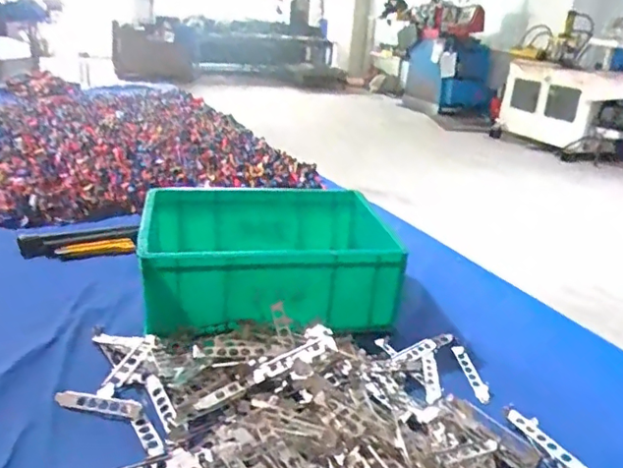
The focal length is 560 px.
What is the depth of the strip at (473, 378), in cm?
81.7
